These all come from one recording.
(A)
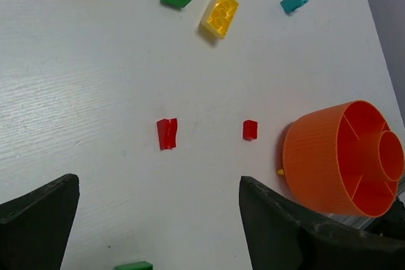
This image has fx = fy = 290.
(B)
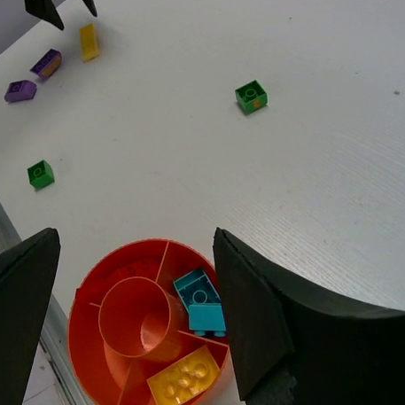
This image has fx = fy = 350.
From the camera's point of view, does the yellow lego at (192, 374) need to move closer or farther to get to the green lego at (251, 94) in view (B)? Farther
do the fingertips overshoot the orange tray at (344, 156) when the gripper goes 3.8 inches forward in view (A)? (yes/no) No
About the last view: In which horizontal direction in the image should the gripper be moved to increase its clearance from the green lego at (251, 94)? Left
